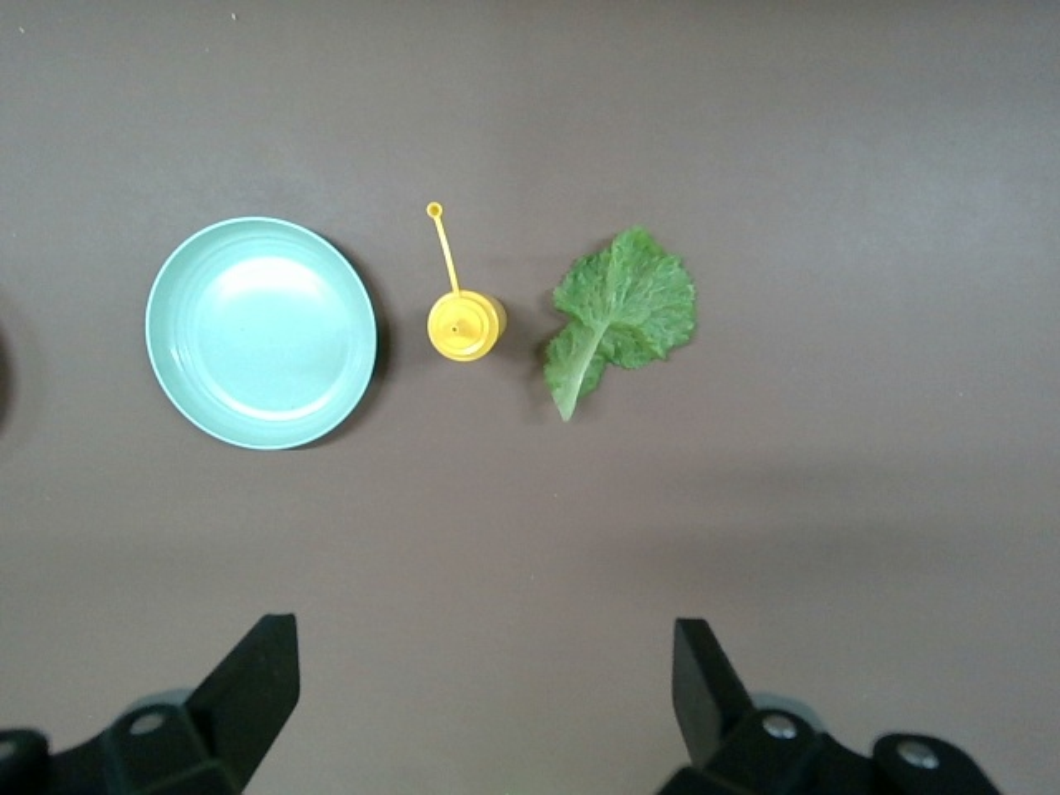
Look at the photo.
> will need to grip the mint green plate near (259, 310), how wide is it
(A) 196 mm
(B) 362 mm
(A) 196 mm
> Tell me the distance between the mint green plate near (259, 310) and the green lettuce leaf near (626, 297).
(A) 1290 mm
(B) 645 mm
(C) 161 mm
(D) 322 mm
(D) 322 mm
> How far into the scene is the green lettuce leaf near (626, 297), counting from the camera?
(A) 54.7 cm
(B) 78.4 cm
(A) 54.7 cm
